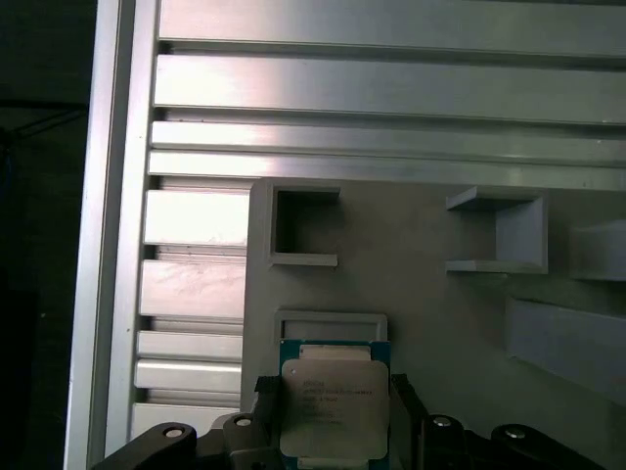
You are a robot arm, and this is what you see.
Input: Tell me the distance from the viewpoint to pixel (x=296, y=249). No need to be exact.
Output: about 21 cm
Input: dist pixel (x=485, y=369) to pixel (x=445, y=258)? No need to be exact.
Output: about 6 cm
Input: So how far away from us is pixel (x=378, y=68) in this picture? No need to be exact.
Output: about 22 cm
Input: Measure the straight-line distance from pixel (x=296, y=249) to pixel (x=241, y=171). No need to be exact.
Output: about 6 cm
